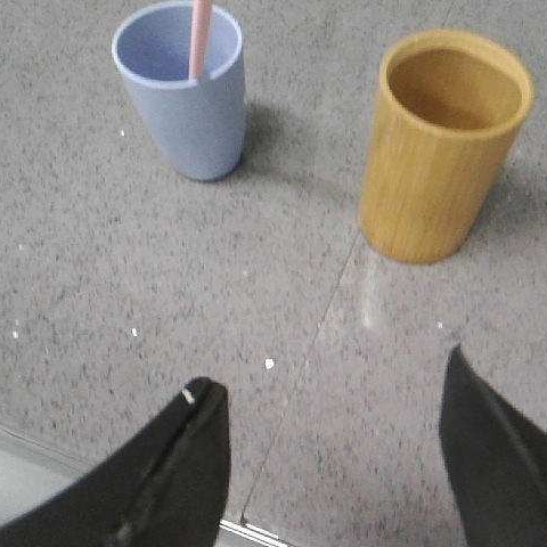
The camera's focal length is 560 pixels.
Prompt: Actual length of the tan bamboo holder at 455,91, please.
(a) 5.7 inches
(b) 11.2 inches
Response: (a) 5.7 inches

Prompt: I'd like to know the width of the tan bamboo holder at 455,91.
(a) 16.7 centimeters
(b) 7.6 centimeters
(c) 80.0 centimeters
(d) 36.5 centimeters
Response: (b) 7.6 centimeters

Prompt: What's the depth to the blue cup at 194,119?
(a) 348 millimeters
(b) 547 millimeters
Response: (a) 348 millimeters

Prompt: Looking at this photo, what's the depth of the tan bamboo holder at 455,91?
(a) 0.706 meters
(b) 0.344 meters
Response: (b) 0.344 meters

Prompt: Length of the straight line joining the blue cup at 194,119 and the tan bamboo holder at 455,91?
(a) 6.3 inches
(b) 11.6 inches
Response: (a) 6.3 inches

